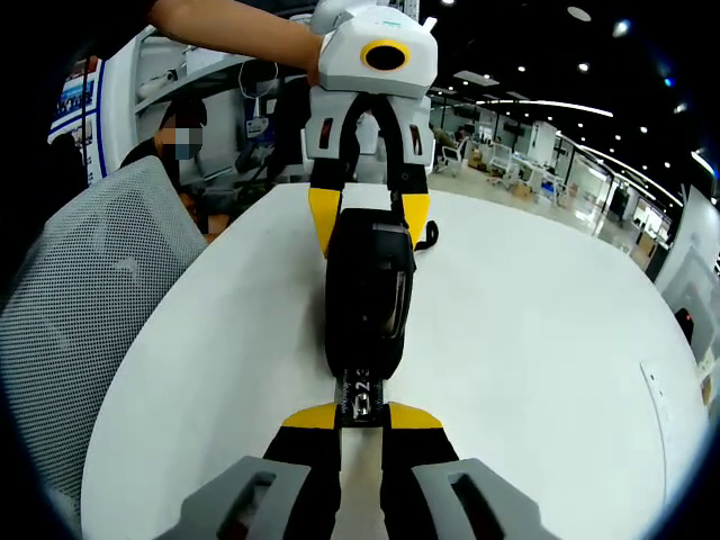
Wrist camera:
Give the depth of the point @ (369, 293) relative to the camera. Answer in a sentence.
The depth at the point @ (369, 293) is 11.2 cm.
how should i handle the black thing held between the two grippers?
keep a steady grip on both ends and move the grippers gently so it doesn't slip.
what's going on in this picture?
two grippers with yellow-and-black fingers are holding a black object with a numbered strip at its end over a white table, with a chair, a person and an office in the background.
How far back from the lens is the spot at (555, 320)? Answer in a sentence.
From the lens, the spot at (555, 320) is about 18.5 cm away.
Can you measure the spot at (522, 275) to the point @ (369, 293)? Answer in a sentence.
The real-world distance between the spot at (522, 275) and the point @ (369, 293) is approximately 22.7 cm.
